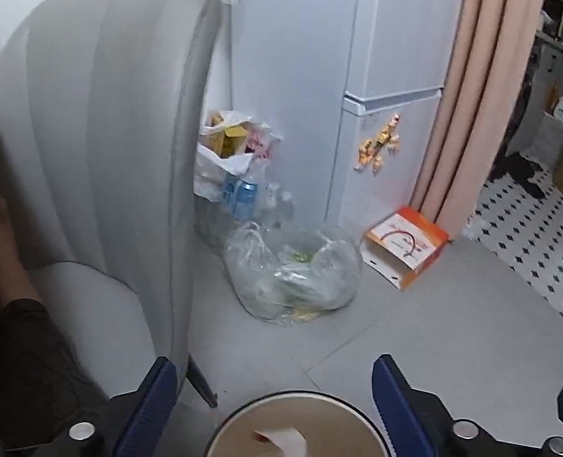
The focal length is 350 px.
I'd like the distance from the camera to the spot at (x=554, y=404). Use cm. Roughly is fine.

Depth: 79 cm.

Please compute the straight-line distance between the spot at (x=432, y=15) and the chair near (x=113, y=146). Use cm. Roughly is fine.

That's roughly 84 cm.

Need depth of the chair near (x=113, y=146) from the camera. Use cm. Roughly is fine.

Approximately 39 cm.

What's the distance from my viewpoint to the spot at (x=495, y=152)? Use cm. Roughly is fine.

Its depth is about 99 cm.

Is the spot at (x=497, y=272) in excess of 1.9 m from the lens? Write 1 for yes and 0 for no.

0

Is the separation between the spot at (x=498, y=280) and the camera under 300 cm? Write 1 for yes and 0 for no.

1

